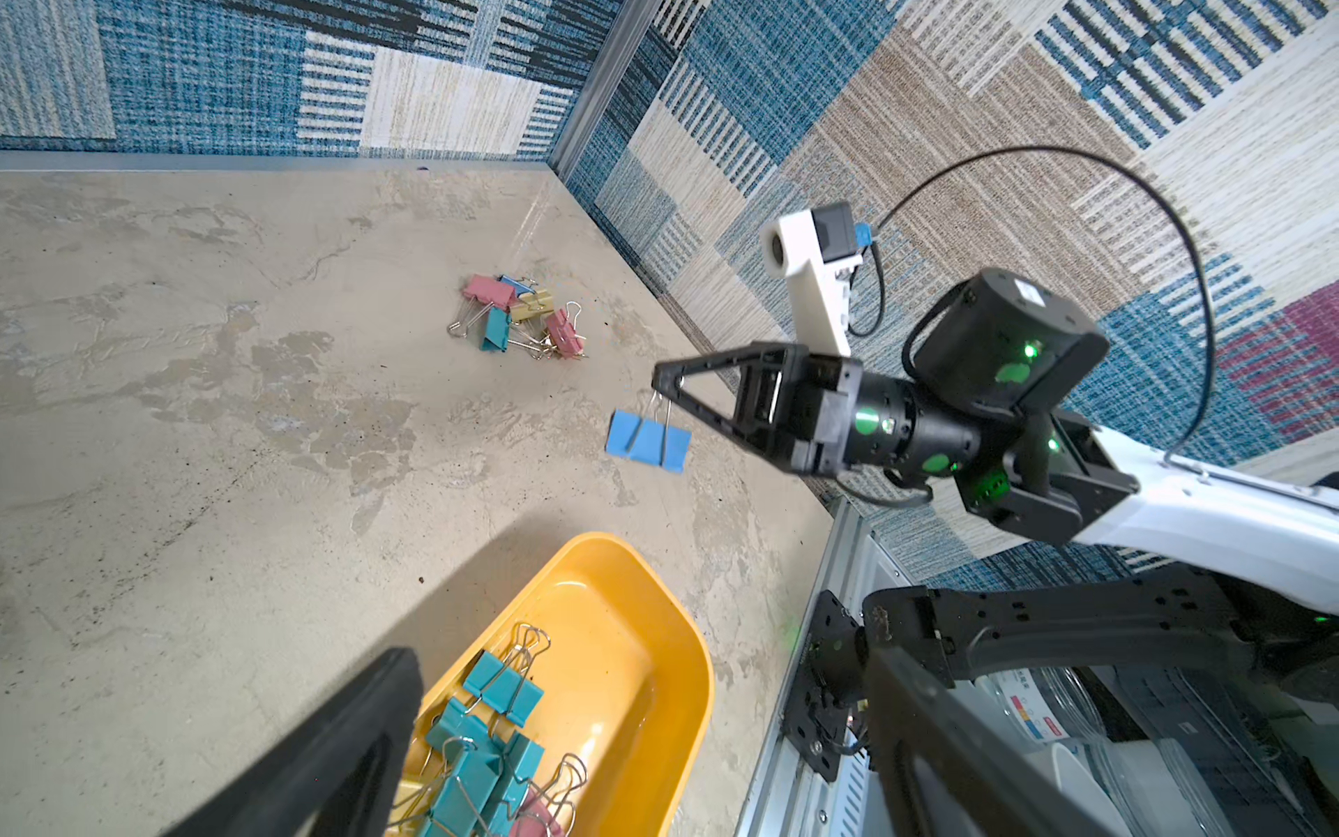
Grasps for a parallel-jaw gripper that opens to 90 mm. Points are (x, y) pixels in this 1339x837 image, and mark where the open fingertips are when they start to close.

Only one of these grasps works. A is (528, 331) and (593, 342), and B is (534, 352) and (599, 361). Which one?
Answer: A

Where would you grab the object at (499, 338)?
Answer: [[491, 275], [517, 336]]

